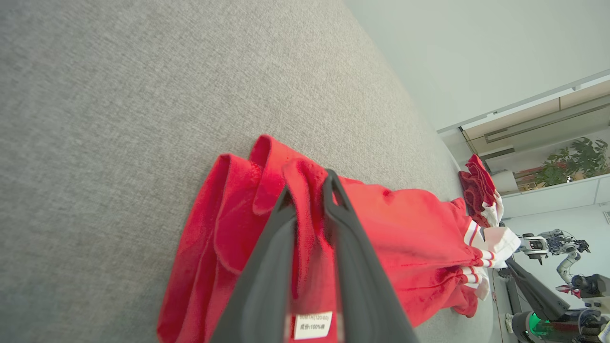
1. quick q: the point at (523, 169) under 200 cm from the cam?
No.
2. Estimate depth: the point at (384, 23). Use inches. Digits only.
24
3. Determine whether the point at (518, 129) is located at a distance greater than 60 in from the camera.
Yes.
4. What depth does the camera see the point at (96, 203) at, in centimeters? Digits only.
9
